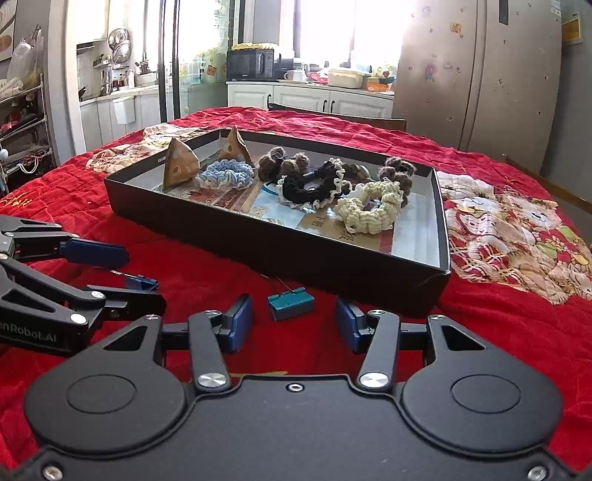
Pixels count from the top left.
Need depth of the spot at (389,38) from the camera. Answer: 1674 mm.
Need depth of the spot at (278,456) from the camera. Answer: 35 mm.
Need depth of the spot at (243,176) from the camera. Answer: 292 mm.
